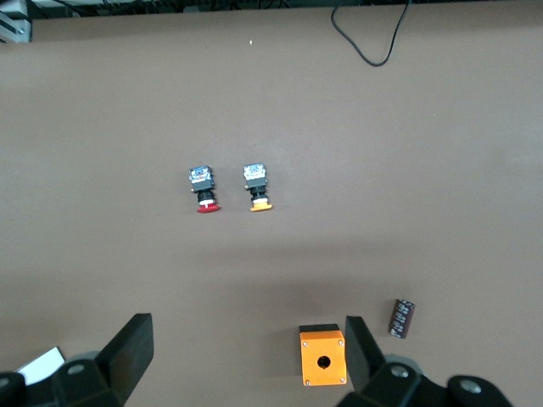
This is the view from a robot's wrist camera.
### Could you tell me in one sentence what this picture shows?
A gripper's two black fingers reach in over a plain beige-grey surface holding a few small electrical-looking parts, with some cables at the top edge.

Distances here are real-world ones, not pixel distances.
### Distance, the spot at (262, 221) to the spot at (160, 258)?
19.8 centimeters

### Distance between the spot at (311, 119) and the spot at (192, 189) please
24.7 centimeters

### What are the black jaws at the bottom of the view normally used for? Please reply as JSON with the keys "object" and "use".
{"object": "black gripper jaws", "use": "grasping and holding objects"}

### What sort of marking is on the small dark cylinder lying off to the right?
It has pale printed markings on its dark sides.

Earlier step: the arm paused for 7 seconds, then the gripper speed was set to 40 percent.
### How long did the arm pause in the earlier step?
7 seconds

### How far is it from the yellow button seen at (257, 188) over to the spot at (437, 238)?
33.5 centimeters

